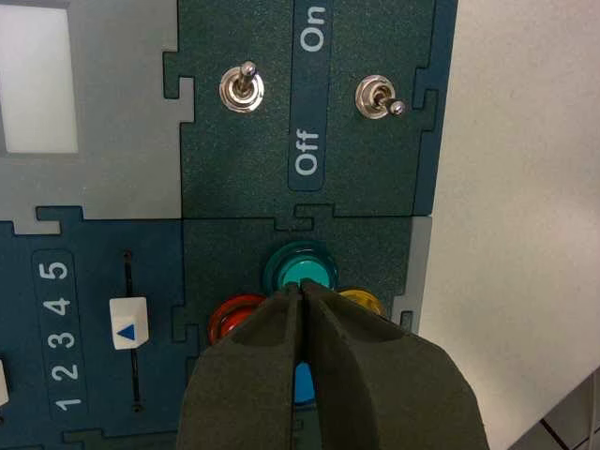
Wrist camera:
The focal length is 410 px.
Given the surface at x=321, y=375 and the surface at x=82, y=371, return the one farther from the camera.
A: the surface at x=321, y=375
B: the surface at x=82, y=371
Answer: B
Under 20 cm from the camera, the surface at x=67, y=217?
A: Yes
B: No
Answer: A
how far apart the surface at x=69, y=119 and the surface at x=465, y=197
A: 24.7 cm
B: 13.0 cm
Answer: A
